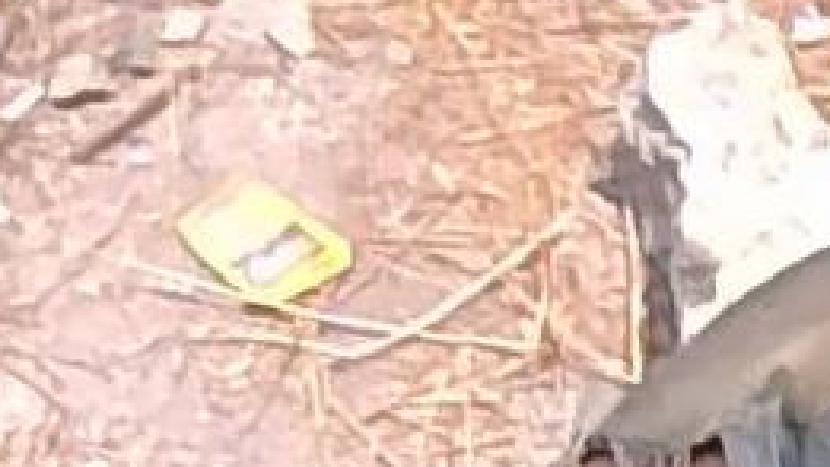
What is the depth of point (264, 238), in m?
1.224
